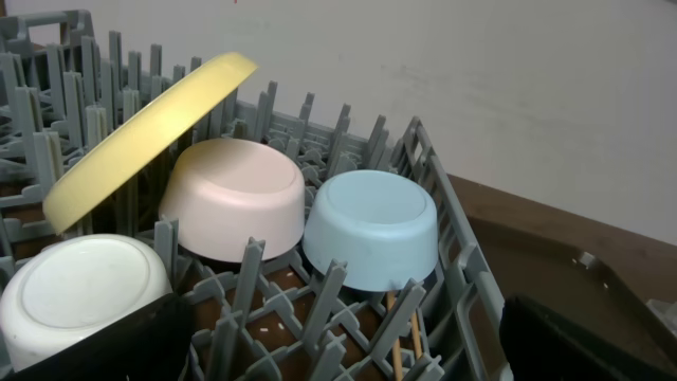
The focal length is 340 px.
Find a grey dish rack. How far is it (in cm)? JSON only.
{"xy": [74, 93], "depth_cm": 32.4}
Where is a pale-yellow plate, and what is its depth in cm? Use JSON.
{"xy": [142, 138], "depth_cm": 18.2}
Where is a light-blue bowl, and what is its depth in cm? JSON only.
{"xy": [372, 218], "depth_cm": 25.1}
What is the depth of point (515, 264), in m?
0.447
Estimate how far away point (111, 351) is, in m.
0.064
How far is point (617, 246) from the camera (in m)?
0.592
